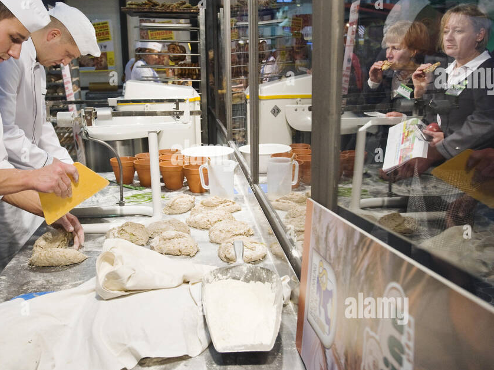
**I want to know how far the white hand towel located at (x=141, y=270) is from the camera. Give it in cm. Round it.**
124

**I want to know how far the raw dough ball located at (x=54, y=251) is from the camera. Give it in cm. Round it.**
153

**I want to know how far the white linen cloth located at (x=61, y=339) is from the camera. Give it in cm. Round it.**
111

**I want to know how far the surface at (x=491, y=88) is from the camera. Give it in cm. Round it.**
144

**I want to know how far the surface at (x=5, y=333) is from the camera. Give it in cm. Round it.**
109

**I want to know how far the surface at (x=246, y=293) is from the camera. Give it in cm. Round it.**
118

**Is it more than 71 centimeters from the camera to the surface at (x=431, y=43)? Yes or no?**
Yes.

**Give an estimate of the distance between the surface at (x=5, y=333) and the white linen cloth located at (x=61, y=339). Give it in cm. Round it.**
12

